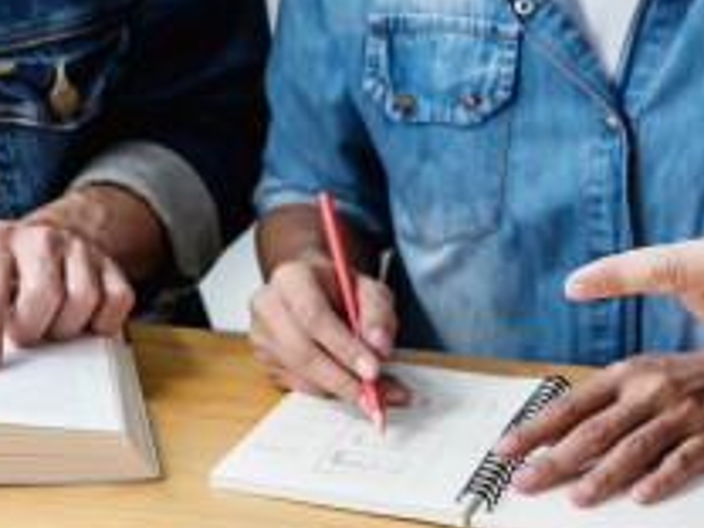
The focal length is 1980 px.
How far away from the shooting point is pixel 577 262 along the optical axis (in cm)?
164

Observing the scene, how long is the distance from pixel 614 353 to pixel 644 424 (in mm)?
379

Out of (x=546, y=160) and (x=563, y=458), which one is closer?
(x=563, y=458)

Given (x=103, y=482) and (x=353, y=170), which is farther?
(x=353, y=170)

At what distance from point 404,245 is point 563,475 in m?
0.49

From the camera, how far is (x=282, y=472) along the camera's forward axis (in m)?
1.25

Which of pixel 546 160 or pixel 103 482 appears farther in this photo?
pixel 546 160

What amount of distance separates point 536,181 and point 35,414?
53 centimetres

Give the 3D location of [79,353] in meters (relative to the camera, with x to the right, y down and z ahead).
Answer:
(-0.19, 0.06, 1.37)

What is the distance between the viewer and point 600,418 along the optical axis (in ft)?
4.16

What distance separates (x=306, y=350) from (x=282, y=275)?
0.08m

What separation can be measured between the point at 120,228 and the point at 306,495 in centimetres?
46

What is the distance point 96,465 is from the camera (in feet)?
4.12

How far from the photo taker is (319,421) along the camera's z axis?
1.33 m

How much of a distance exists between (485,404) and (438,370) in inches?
2.7

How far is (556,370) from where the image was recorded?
1427mm

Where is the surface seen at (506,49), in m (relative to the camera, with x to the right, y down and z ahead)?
(0.12, -0.17, 1.60)

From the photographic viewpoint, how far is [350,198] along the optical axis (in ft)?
5.61

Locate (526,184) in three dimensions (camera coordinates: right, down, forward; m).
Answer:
(0.14, -0.06, 1.62)

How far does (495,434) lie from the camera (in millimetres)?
1309

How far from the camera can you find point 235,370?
1.44 m
